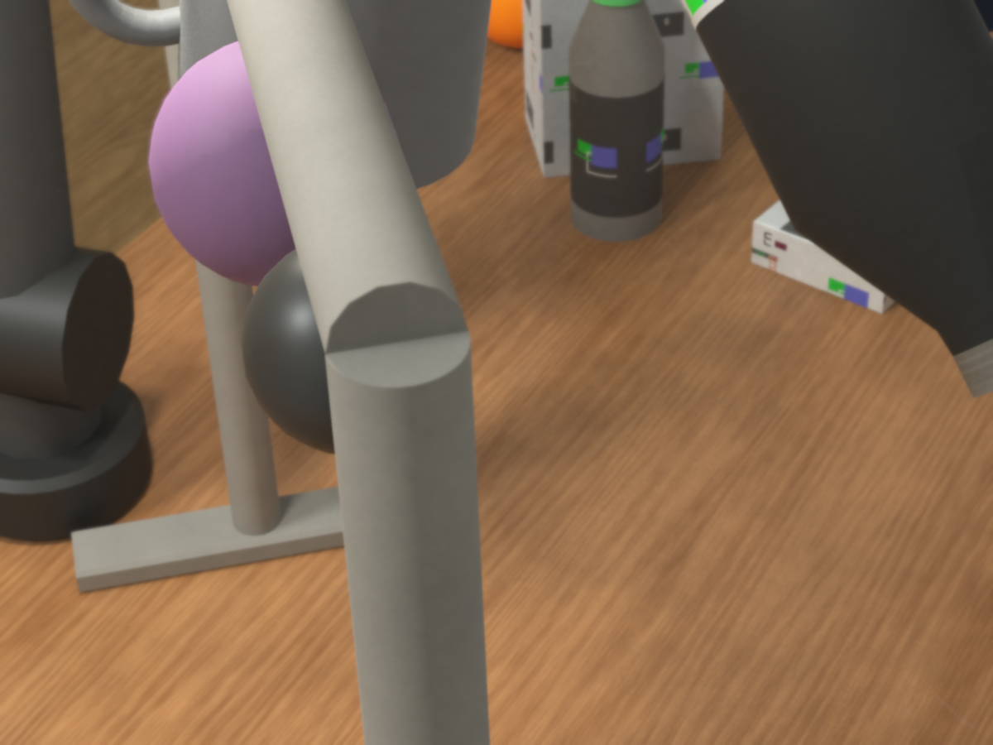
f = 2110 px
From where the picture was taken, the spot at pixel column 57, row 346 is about 87.1 centimeters away.
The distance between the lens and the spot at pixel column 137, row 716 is 85.0 centimeters.
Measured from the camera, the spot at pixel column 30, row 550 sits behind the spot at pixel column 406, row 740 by 59.1 centimeters.
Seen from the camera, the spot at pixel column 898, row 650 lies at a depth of 86.6 centimeters.
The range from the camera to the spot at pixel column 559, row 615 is 88.8 centimeters.
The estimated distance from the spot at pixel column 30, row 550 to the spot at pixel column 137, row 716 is 11.8 centimeters.
